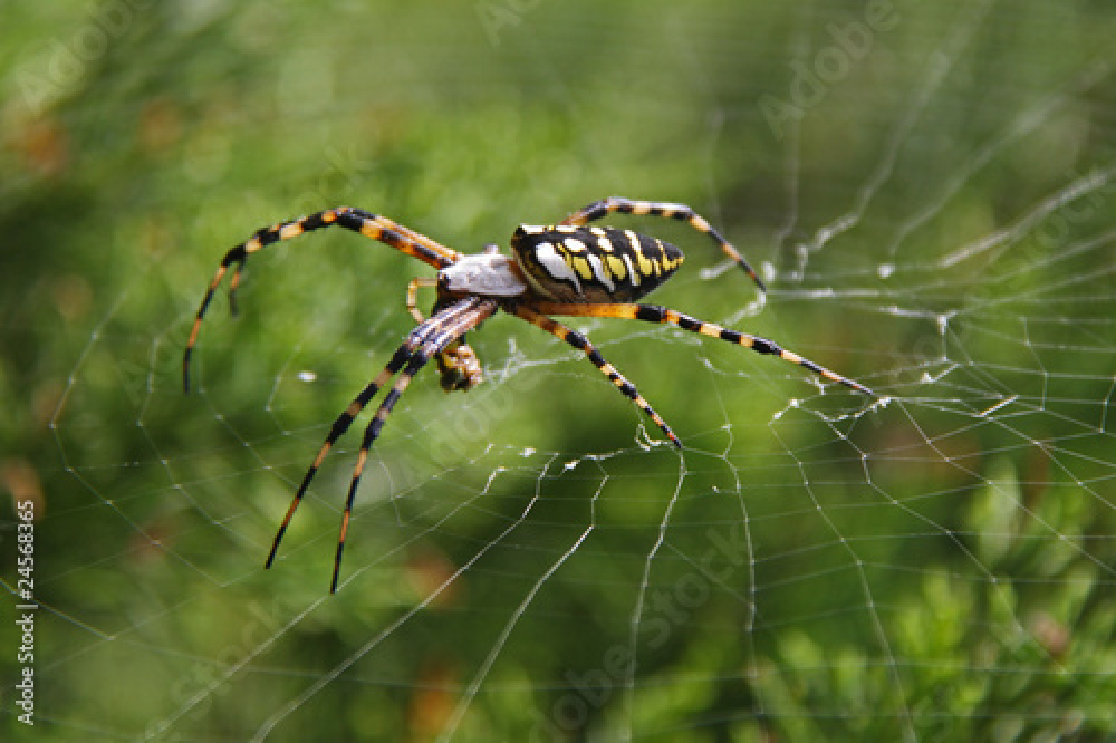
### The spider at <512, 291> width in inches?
Around 1.4 inches

